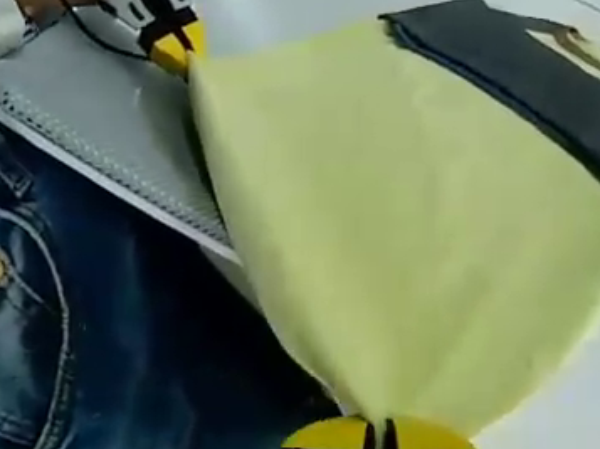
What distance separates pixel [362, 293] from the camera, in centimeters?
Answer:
14.3 centimeters.
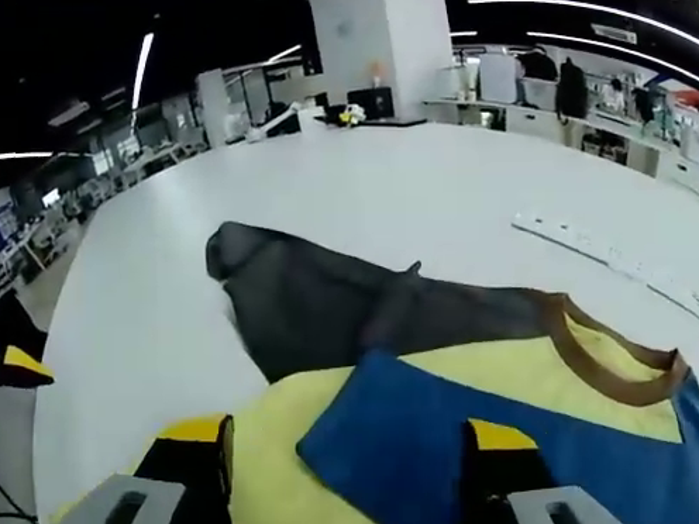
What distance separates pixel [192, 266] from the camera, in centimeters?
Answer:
33.5 centimeters.
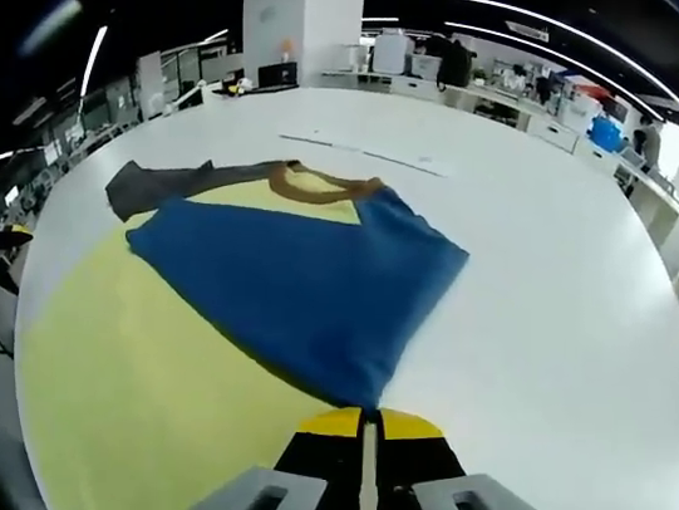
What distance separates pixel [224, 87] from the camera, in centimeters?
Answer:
103.1 centimeters.
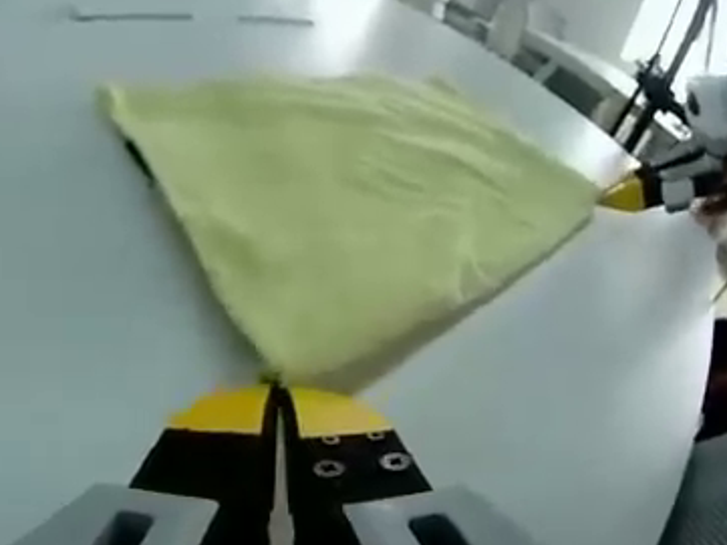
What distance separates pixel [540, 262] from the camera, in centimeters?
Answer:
25.5 centimeters.
